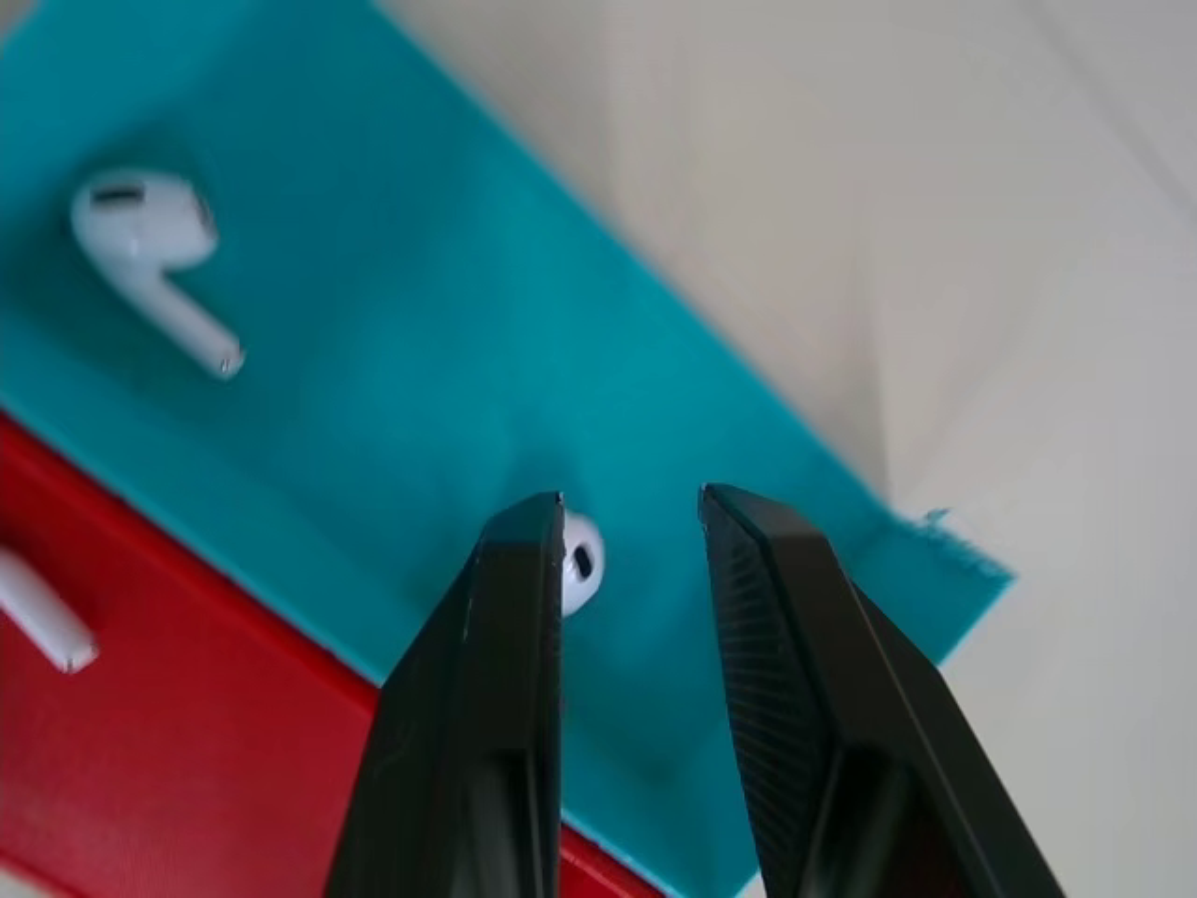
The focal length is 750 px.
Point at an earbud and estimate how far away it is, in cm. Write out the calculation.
Pixel: (143, 225)
Edges: (130, 304), (214, 230)
Size in pixels = √((214 - 130)² + (304 - 230)²) = 112 px
Real size ≈ 1.8 cm
Distance from the camera = focal length × real size / size in pixels = 750 × 1.8 / 112 = 12.1 cm
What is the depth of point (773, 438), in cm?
16.5
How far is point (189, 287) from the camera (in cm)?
12.5
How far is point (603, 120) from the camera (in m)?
0.150
